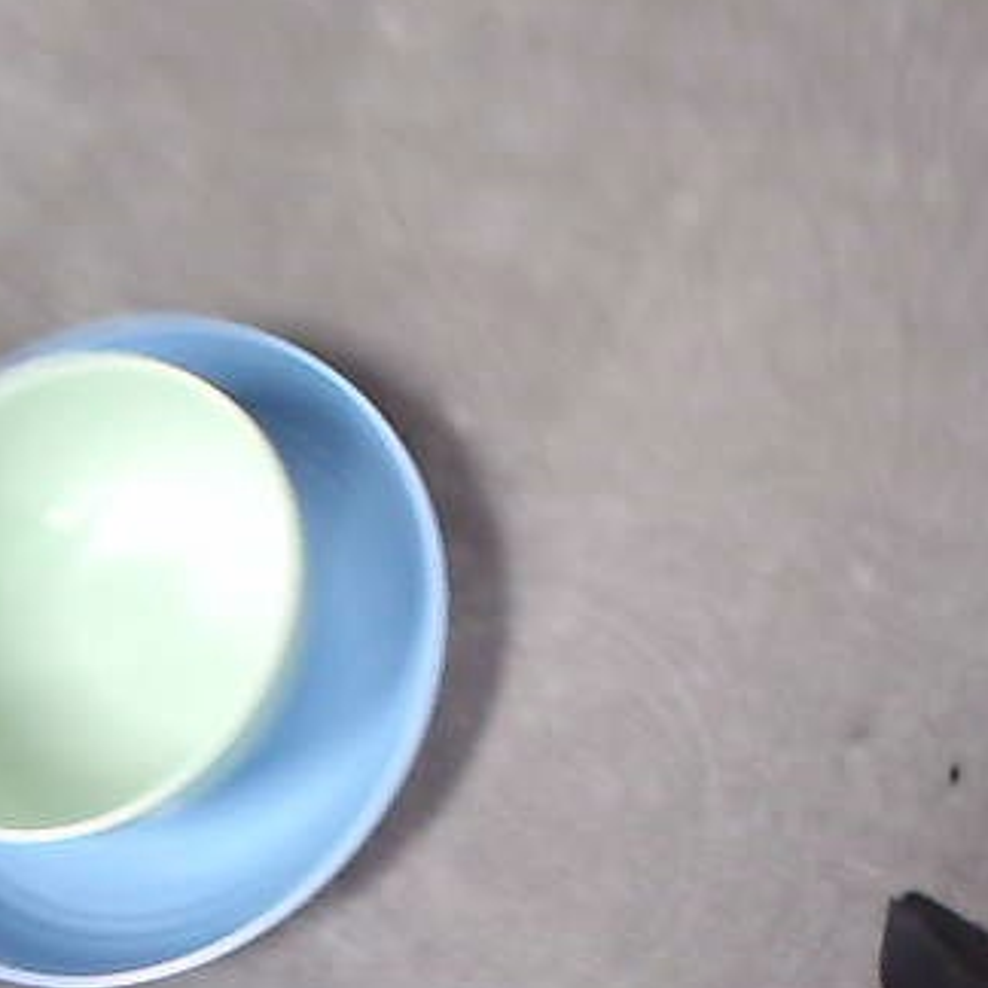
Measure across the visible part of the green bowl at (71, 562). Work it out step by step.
Real size ≈ 13.3 cm
Edge pixels: (44, 838), (87, 355)
Apparent size = √((87 − 44)² + (838 − 355)²) = 485 px
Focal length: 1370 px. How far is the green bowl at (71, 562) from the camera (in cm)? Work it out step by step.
Distance from the camera = focal length × real size / apparent size = 1370 × 13.3 / 485 = 37.6 cm
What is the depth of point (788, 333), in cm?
39.4
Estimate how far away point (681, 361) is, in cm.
40.0
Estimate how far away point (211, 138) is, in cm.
47.6
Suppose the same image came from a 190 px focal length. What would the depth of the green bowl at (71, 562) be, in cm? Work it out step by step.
Distance from the camera = focal length × real size / apparent size = 190 × 13.3 / 485 = 5.2 cm
